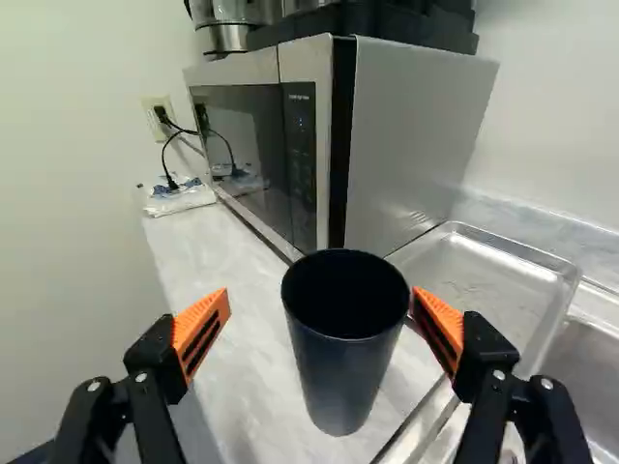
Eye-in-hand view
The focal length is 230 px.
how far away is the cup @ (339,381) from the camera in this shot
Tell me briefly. About 0.154 metres.
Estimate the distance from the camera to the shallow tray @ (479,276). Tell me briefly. Roughly 0.408 metres from the viewpoint.
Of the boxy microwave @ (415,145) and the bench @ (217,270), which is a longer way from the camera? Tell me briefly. The bench is farther.
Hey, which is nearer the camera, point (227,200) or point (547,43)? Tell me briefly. Point (547,43) is the nearer one.
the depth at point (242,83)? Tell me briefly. Approximately 0.323 metres.
